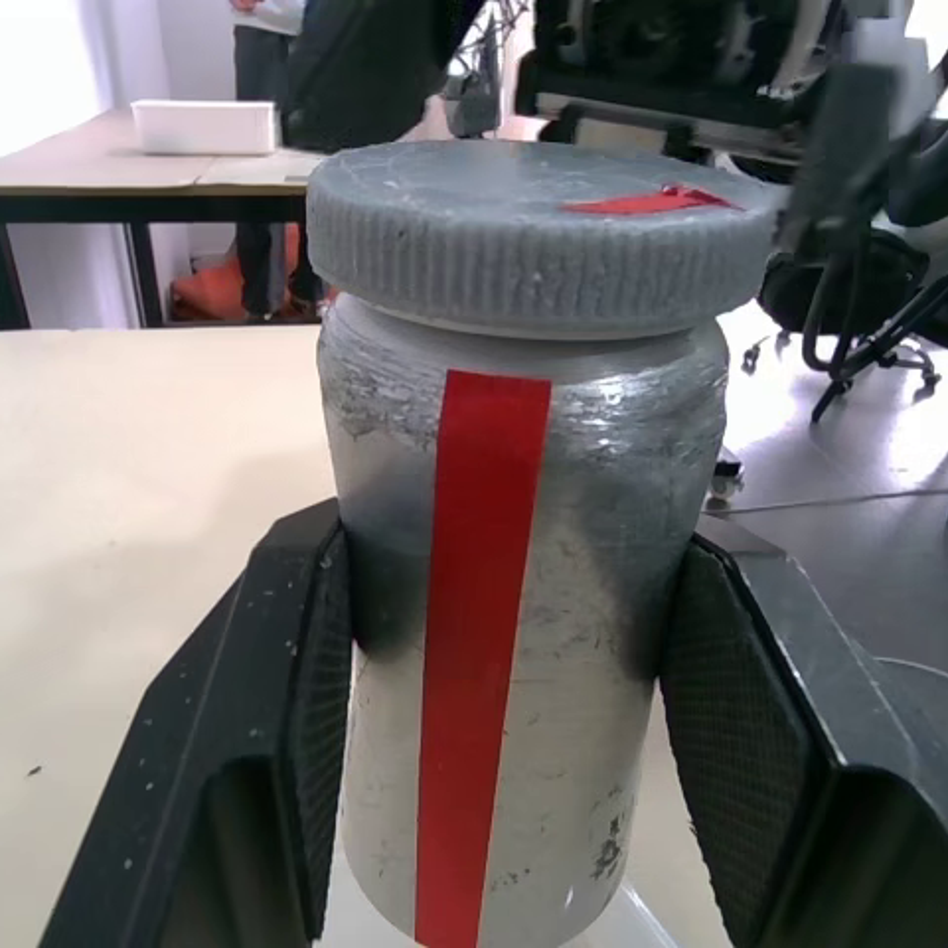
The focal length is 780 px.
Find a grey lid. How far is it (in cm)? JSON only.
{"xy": [457, 236], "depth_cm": 6.2}
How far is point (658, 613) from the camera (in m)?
0.084
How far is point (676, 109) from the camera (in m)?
0.161
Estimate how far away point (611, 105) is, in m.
0.167
